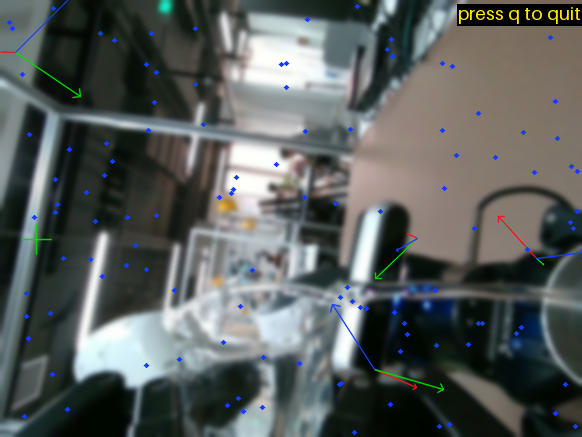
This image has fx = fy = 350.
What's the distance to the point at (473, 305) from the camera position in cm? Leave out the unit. 15.6
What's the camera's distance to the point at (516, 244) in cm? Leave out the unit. 37.1
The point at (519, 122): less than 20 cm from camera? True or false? false
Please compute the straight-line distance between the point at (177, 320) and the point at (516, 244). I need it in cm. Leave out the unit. 37.6
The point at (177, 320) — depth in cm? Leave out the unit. 11.6
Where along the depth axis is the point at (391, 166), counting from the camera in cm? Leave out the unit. 85.7
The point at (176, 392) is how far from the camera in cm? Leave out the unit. 10.0
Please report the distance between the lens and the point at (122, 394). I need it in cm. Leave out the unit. 10.2
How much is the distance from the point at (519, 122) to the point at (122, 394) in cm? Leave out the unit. 45.4
